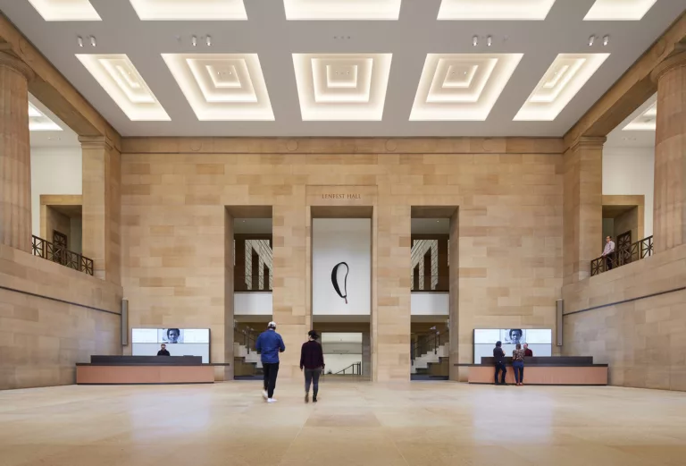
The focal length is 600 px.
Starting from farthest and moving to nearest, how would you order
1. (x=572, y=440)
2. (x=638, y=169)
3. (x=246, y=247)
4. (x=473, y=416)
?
1. (x=246, y=247)
2. (x=638, y=169)
3. (x=473, y=416)
4. (x=572, y=440)

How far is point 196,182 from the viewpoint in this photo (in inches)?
902

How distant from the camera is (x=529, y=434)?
6.70m

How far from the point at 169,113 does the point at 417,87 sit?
8544 mm

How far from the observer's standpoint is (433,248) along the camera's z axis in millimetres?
35594

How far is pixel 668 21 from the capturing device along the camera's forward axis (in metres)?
15.0

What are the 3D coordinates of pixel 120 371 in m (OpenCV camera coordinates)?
(-6.71, 4.17, 18.08)

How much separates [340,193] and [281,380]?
23.7ft

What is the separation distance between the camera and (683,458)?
5.30 meters

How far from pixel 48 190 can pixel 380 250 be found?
13643mm

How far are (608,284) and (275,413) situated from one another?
13.3 m

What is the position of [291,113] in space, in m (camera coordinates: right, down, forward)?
(-1.77, -4.12, 20.69)

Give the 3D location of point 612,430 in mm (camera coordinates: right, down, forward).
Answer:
(3163, 2319, 7055)

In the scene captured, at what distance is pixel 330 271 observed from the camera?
29469mm

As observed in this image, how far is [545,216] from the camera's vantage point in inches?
898

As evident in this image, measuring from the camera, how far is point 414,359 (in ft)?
115

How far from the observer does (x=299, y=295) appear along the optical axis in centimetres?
2241

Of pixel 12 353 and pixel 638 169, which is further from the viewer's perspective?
pixel 638 169

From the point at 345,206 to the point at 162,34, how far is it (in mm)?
9576

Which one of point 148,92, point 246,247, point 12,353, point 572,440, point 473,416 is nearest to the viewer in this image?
point 572,440

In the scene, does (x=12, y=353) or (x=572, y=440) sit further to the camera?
(x=12, y=353)

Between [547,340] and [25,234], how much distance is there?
17.5 meters
